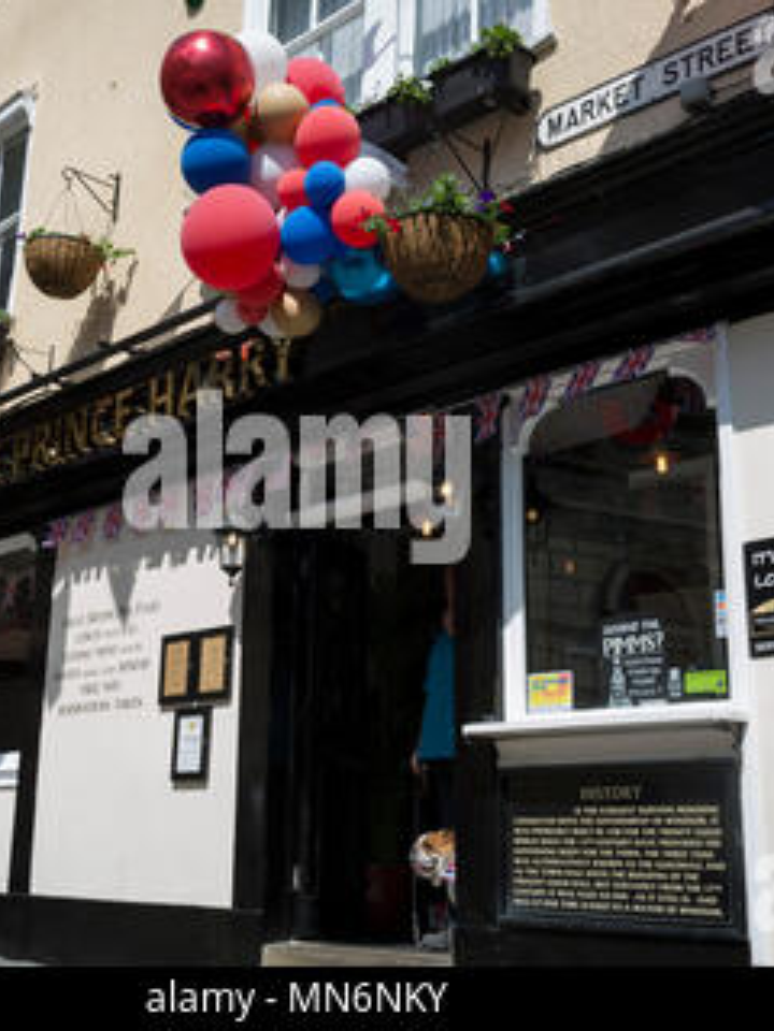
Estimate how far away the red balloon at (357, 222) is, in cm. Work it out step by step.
Opposite edges: (357, 189), (357, 248)
Actual span: about 28.9 cm
Apparent span = 248 - 189 = 59 px
Focal length: about 1310 px
Distance = focal length * actual span / apparent span = 1310 * 28.9 / 59 = 641.7 cm
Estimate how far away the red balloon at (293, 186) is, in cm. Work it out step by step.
Opposite edges: (292, 168), (292, 209)
Actual span: about 21.0 cm
Apparent span = 209 - 168 = 41 px
Distance = focal length * actual span / apparent span = 1310 * 21.0 / 41 = 671.0 cm
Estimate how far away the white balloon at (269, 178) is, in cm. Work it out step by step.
Opposite edges: (276, 143), (276, 207)
Actual span: about 33.3 cm
Apparent span = 207 - 143 = 64 px
Distance = focal length * actual span / apparent span = 1310 * 33.3 / 64 = 681.6 cm
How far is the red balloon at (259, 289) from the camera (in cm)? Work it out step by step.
Opposite edges: (241, 304), (283, 276)
Actual span: about 26.4 cm
Apparent span = sqrt((283 - 241)^2 + (304 - 276)^2) = 50 px
Distance = focal length * actual span / apparent span = 1310 * 26.4 / 50 = 691.7 cm
